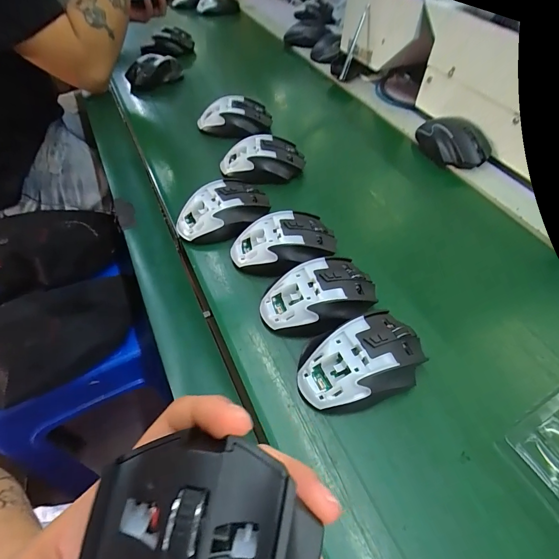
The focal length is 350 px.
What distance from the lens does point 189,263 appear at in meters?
0.40

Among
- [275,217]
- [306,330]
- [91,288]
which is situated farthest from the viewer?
[91,288]

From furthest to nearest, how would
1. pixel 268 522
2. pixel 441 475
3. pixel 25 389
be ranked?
pixel 25 389 > pixel 441 475 > pixel 268 522

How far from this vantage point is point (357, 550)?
0.24 meters

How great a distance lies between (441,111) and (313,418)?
0.55 metres

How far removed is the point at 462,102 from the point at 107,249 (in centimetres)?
63.7

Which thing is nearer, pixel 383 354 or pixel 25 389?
pixel 383 354

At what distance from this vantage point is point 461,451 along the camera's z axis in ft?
0.92

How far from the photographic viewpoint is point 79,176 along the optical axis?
0.72m

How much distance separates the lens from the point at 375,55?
664 millimetres

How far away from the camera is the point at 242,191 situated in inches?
16.94

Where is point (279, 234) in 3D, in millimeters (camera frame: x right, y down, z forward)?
(0, -49, 378)

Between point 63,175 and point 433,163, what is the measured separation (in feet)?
2.34

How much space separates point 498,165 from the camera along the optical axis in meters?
0.52

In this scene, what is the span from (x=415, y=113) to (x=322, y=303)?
1.616 feet

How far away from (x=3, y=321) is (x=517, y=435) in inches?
24.21

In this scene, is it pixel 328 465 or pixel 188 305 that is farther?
pixel 188 305

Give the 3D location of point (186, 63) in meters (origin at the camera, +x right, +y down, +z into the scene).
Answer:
(-0.204, -0.474, 0.770)

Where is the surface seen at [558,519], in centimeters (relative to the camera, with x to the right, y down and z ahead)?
(20.0, 17.2, 25.2)

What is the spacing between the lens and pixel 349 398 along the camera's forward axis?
0.932 ft

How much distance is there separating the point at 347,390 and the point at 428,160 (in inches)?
17.28

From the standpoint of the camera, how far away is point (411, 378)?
29.8 centimetres

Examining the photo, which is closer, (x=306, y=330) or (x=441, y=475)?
(x=441, y=475)
